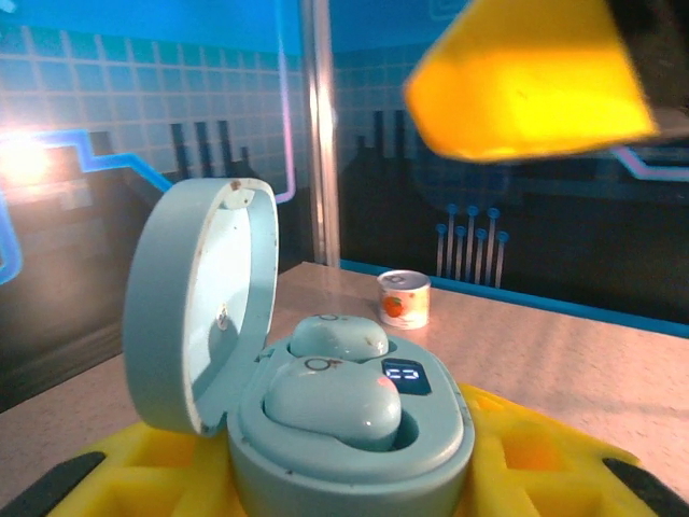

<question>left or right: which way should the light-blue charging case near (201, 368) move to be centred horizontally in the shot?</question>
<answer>right</answer>
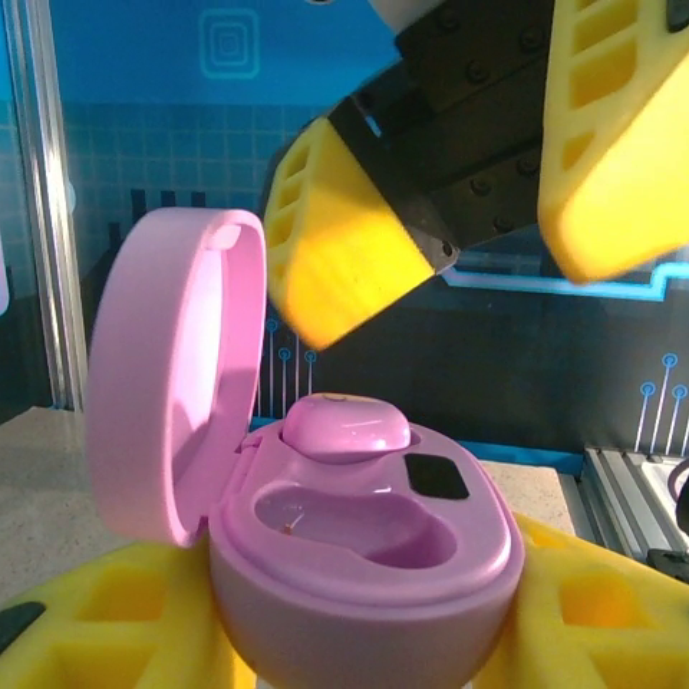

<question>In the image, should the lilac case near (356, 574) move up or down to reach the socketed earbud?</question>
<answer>up</answer>
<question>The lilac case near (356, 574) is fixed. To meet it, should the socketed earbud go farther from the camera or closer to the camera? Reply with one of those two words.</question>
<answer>closer</answer>
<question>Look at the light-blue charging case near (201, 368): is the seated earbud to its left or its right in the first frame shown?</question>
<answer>right</answer>
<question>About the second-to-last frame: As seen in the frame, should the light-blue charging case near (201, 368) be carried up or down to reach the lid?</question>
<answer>up</answer>
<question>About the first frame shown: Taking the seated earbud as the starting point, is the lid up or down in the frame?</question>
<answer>up</answer>
